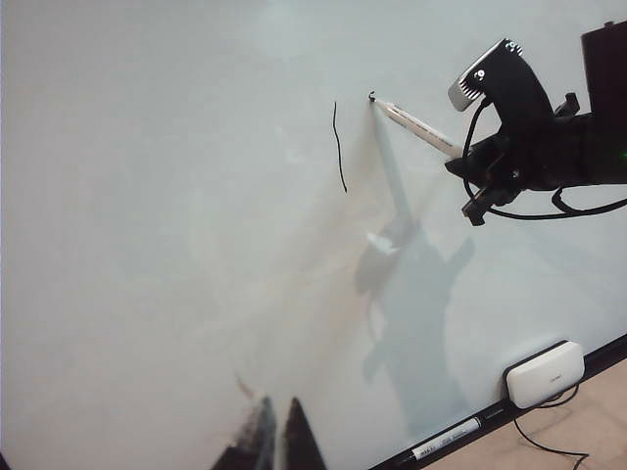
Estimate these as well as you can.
> Depth of the thin black vertical stroke at (338, 147) from the viewer? (in inches) Just the number.
20
> Estimate the distance that separates the point at (263, 310) and the thin black vertical stroke at (338, 147). (in inches) Just the number.
8
> what depth is the whiteboard at (148, 216) at
(in inches) Just the number.
18
